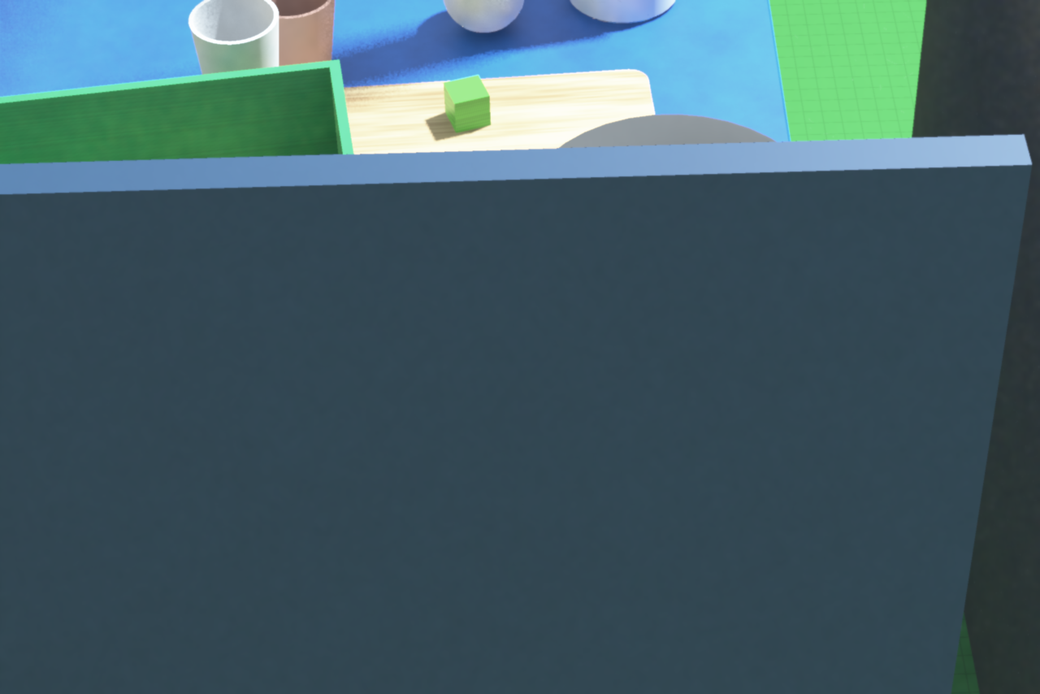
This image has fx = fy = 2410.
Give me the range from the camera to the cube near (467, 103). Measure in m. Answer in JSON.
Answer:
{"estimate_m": 1.83}
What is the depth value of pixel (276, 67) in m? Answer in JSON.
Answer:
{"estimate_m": 1.71}
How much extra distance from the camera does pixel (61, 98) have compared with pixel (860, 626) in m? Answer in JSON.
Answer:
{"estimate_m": 0.50}
